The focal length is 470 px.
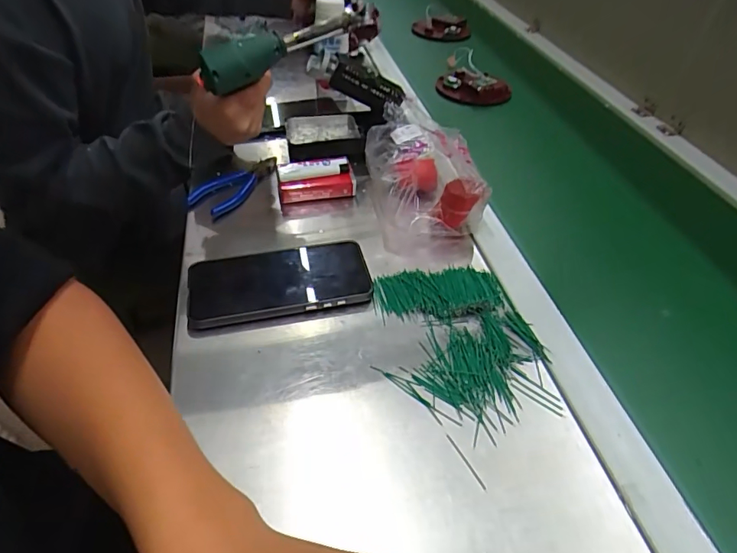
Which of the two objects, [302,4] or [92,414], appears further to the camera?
[302,4]

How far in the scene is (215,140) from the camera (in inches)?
23.32

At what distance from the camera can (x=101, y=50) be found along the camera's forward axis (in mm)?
537

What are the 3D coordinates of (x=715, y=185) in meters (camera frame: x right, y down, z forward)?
(0.493, -0.129, 0.673)

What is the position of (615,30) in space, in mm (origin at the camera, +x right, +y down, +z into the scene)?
(676, -676, 1298)

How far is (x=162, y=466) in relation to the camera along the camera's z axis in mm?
248

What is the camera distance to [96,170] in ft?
1.90

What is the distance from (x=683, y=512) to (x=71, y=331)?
1.355 feet

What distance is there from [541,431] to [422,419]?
0.09 m

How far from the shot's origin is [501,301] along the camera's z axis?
44.0 centimetres

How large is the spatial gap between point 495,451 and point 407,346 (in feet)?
0.35

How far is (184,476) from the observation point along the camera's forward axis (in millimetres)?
248

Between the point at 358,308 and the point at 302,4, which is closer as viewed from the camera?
the point at 358,308

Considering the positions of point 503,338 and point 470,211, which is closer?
point 503,338

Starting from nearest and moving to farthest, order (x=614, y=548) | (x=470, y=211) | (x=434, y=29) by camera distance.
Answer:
(x=614, y=548) < (x=470, y=211) < (x=434, y=29)

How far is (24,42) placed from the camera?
0.46 meters

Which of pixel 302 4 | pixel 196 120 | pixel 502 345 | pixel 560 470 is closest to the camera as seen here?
pixel 560 470

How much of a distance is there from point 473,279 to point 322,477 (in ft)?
0.75

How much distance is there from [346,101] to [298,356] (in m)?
0.48

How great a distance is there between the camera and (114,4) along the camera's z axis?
0.57 meters

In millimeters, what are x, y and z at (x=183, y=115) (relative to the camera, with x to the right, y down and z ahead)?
(-223, -194, 570)

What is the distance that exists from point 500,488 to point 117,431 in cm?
24.2

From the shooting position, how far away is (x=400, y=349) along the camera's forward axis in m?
0.40
